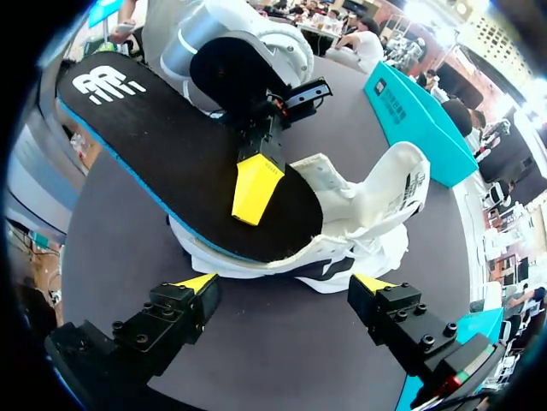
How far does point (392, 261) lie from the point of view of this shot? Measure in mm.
184
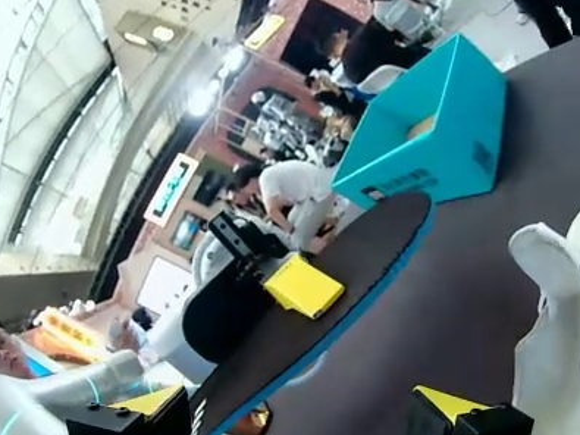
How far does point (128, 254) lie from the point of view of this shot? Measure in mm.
6553
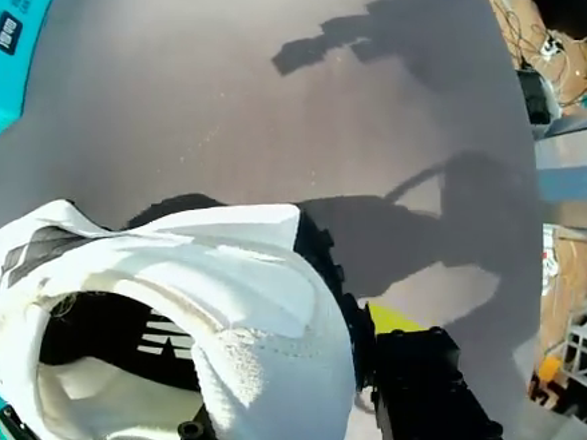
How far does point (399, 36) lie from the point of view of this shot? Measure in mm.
224
